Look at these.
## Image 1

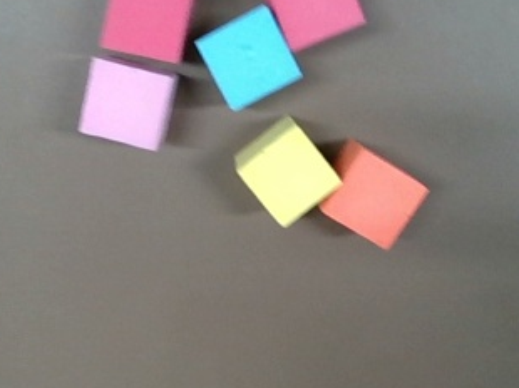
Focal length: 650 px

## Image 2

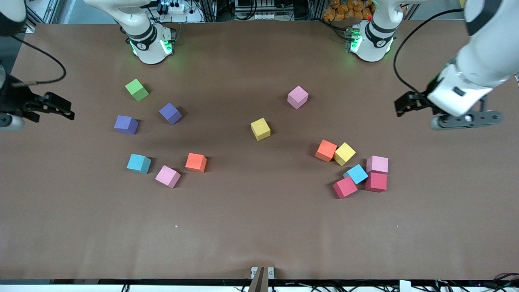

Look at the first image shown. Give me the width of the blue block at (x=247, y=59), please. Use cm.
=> 6.0
